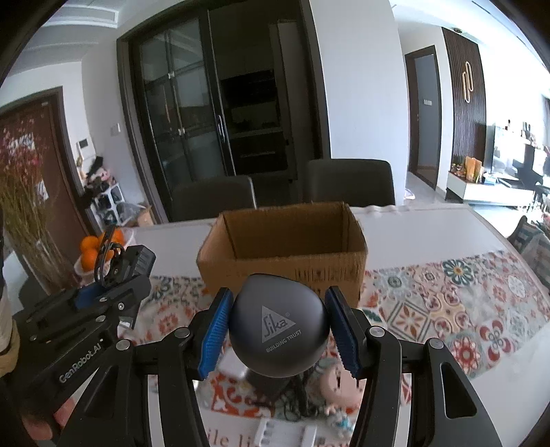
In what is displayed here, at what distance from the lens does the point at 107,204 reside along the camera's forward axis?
144.4 centimetres

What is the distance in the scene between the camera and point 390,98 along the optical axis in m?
1.055

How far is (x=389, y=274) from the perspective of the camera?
400mm

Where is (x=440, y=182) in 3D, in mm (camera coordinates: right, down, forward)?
(2206, -745, 2197)

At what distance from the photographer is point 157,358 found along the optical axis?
6.2 centimetres

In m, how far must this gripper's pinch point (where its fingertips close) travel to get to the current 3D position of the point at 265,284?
0.024

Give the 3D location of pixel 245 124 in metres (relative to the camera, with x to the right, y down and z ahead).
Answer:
(-0.416, -1.446, 2.433)

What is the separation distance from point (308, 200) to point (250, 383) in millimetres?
722

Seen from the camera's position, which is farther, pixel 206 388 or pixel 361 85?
pixel 361 85

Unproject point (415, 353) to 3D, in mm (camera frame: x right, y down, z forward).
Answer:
(56, 47, 63)

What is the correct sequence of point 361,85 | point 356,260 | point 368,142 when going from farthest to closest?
1. point 368,142
2. point 361,85
3. point 356,260

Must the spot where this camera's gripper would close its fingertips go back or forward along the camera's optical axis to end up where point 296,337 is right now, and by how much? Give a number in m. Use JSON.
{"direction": "back", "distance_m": 0.037}

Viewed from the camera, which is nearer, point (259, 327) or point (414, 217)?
point (259, 327)

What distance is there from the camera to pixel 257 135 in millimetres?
2531

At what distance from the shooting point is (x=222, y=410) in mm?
220

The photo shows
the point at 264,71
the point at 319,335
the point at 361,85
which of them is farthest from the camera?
the point at 264,71

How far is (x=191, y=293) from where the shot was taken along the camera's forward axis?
43.2 cm

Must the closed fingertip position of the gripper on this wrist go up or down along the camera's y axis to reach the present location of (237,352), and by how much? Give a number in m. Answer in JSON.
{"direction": "down", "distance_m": 0.025}

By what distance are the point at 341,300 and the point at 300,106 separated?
1604mm

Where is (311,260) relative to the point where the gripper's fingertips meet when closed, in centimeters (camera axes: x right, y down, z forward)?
(3.9, -0.8, 12.2)

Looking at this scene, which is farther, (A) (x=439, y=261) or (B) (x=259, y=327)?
(A) (x=439, y=261)

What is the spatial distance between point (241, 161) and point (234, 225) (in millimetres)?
2618

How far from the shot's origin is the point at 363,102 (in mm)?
1109

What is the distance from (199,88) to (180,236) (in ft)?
4.115

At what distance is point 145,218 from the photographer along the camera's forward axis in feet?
5.357

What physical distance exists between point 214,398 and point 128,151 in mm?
1926

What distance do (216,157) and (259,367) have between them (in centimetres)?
165.1
